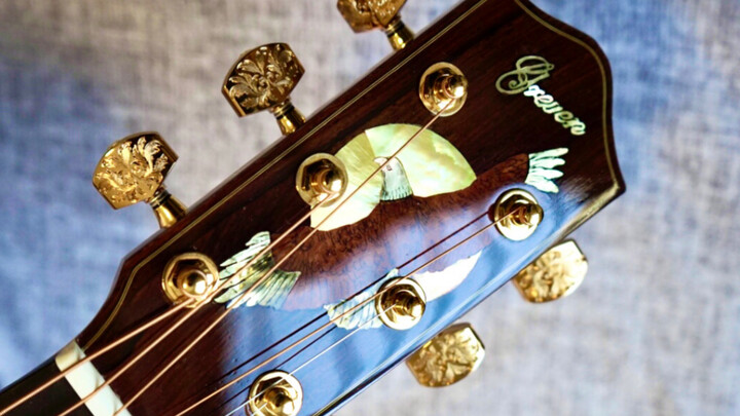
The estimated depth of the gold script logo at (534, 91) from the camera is 31cm.
